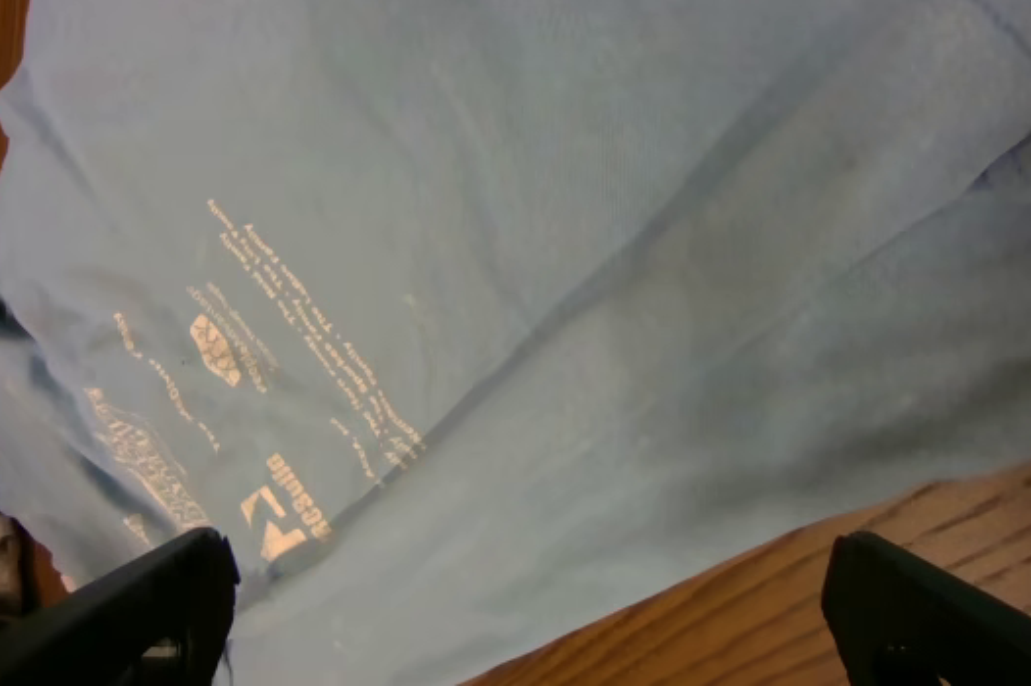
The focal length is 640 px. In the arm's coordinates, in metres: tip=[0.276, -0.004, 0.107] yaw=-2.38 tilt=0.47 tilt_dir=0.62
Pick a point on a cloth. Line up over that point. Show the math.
Cloth: at (492, 287)
Going straight down, the gripper lands at: (703, 325)
Error right in the image: about -0.074 m
Error up in the image: about 0.001 m
Image right, in the arm's axes = (cos(yaw), sin(yaw)) = (cos(-2.38), sin(-2.38)) = (-0.724, -0.690)
Image up, in the arm's axes = (-sin(yaw), cos(yaw)) = (0.690, -0.724)
Move = error right * image right + error up * image up = -0.074 * (-0.724, -0.690) + 0.001 * (0.690, -0.724) = (0.054, 0.050) m
Goal = tip + move = (0.276, -0.004) + (0.054, 0.050) = (0.330, 0.046) m
Length of the move = sqrt(0.054^2 + 0.050^2) = 0.074 m
Lined up already (within 0.02 m)? 0.074 >= 0.02, so no
